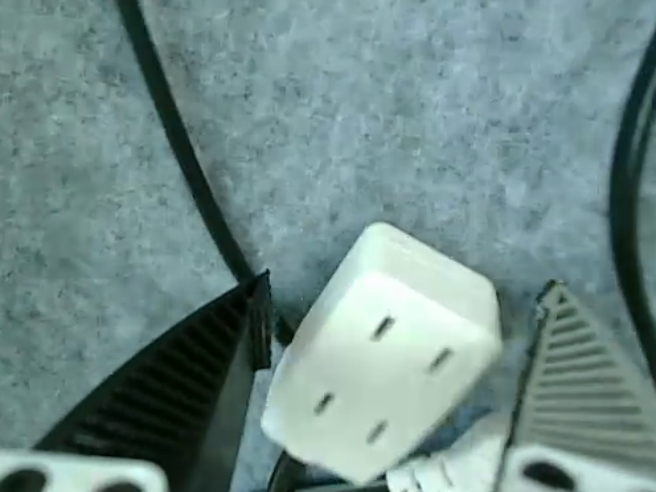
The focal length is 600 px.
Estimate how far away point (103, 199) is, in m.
0.147
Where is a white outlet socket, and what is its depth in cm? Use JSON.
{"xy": [389, 359], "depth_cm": 12.3}
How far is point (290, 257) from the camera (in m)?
0.140
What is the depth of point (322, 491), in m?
0.163
